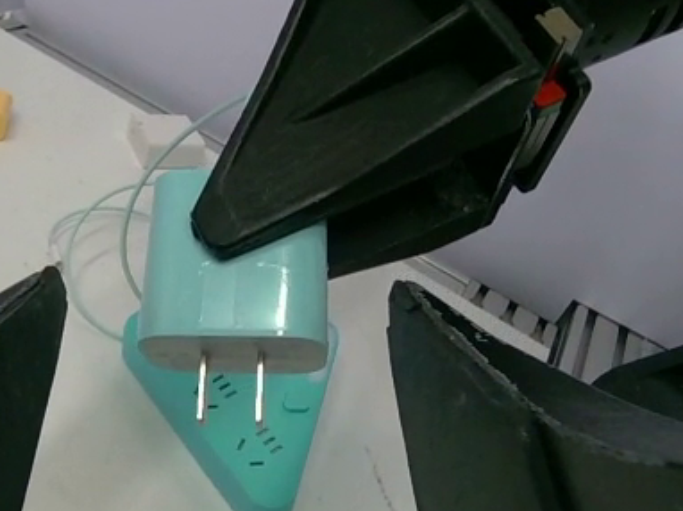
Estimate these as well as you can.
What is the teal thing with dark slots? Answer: It is a power strip with socket openings.
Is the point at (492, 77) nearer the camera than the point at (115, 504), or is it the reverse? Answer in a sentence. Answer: The point at (492, 77) is in front.
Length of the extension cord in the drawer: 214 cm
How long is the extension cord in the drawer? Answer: 214 cm
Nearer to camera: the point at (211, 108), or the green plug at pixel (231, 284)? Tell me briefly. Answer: The green plug at pixel (231, 284), I think.
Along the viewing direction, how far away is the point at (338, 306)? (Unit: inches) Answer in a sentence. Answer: I'd say 22.1 inches.
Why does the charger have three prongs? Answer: It shows two prongs, not three.
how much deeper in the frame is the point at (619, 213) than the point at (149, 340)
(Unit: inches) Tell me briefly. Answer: Just about 19.2 inches.
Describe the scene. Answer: A black gripper holds a pale teal charger with two metal prongs above a white surface. Below it is a teal, roughly triangular power strip with socket slots, and a thin pale cable curls at the left. A small white block sits behind, near a pale wall.
